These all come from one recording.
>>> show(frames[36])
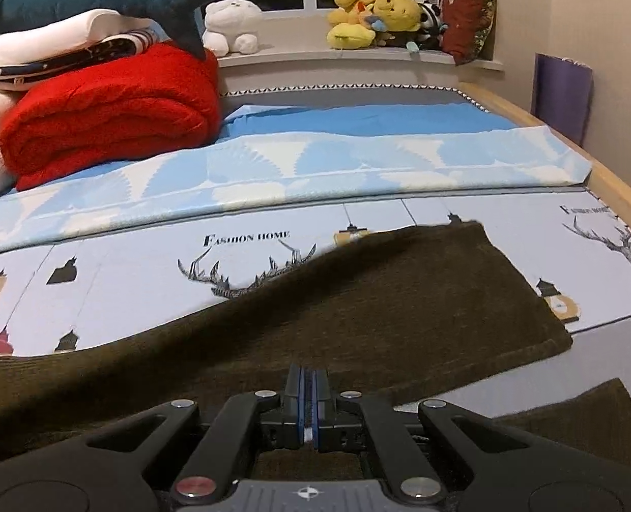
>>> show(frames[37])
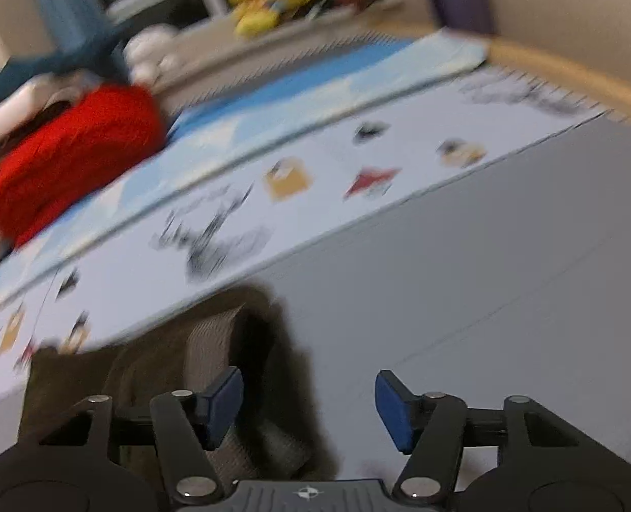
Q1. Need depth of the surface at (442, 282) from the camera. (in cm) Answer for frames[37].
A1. 35.4 centimeters

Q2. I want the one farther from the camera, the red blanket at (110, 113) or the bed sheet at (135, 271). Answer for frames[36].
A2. The red blanket

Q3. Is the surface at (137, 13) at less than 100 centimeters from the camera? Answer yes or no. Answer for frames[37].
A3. No

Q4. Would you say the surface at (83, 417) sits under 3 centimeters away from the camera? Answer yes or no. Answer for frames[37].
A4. No

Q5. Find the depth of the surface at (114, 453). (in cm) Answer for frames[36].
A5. 5.9 centimeters

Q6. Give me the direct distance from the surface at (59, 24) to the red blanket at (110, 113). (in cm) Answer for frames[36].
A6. 34.8 centimeters

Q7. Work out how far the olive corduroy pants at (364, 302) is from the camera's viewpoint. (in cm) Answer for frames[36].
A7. 42.5 centimeters

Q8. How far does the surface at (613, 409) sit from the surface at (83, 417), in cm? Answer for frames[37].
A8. 31.9 centimeters

